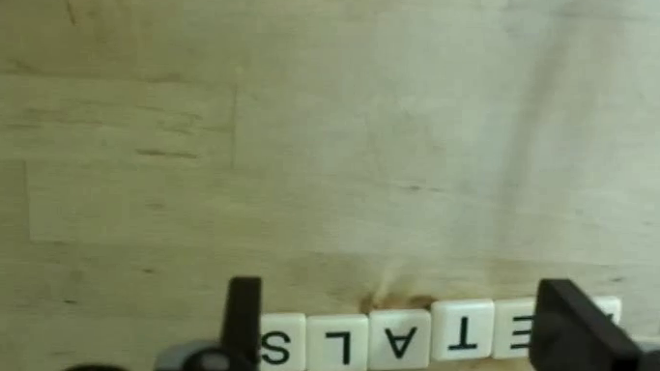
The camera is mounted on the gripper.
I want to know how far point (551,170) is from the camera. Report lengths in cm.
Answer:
~20.7 cm
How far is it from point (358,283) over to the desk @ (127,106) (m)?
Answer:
~0.083 m
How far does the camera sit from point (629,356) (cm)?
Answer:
~13.0 cm
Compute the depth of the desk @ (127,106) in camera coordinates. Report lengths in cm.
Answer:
~18.5 cm
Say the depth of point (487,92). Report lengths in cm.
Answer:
~19.8 cm
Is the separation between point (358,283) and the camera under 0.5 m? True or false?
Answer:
True
